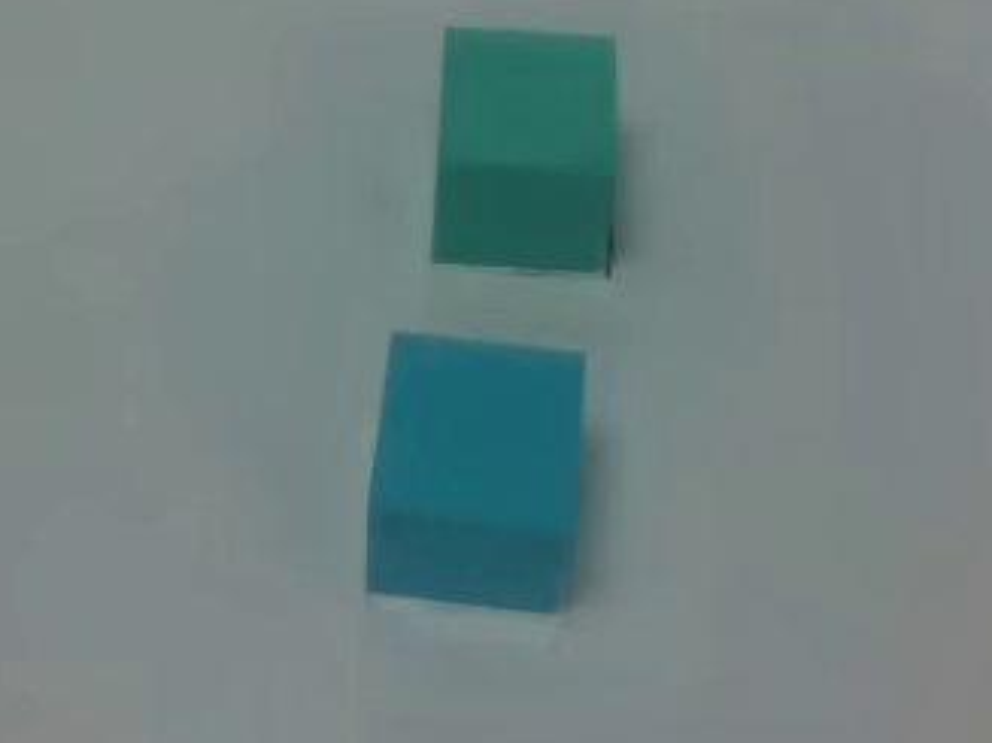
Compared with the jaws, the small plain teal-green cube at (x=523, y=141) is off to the right.
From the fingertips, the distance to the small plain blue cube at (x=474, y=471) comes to 239 mm.
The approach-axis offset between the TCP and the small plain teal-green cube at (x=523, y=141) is 285 mm.
